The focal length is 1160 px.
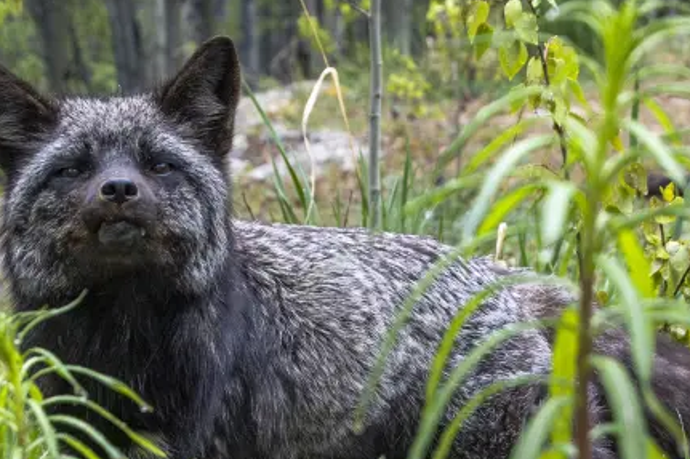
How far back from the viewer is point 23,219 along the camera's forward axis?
363 cm

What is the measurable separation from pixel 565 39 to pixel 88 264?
2.20 m

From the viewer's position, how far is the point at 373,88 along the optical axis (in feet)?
16.6

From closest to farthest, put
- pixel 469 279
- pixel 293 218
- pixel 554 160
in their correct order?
pixel 469 279, pixel 293 218, pixel 554 160

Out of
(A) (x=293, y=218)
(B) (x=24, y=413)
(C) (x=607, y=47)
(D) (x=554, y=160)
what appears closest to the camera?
(C) (x=607, y=47)

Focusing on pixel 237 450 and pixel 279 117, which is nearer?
pixel 237 450

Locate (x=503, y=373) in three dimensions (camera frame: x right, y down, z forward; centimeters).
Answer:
(51, 47, 370)

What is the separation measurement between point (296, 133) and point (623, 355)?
28.1 feet

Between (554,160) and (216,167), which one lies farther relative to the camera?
(554,160)

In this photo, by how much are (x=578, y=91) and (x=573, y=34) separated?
14.0 m

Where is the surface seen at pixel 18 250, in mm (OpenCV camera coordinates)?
(-1014, 66, 3620)

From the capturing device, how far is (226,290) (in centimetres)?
369

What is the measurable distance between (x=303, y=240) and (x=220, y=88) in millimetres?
621

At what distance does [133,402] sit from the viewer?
343 centimetres

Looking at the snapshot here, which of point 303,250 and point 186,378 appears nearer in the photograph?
point 186,378

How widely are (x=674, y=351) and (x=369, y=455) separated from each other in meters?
1.14

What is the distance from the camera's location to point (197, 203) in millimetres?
3655

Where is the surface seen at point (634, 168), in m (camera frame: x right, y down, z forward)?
(0.97, -0.20, 3.87)

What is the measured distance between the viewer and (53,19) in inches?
802

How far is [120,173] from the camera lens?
134 inches

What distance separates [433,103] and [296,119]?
1.65 metres

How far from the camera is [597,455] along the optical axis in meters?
3.61

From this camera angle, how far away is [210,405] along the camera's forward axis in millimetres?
3522
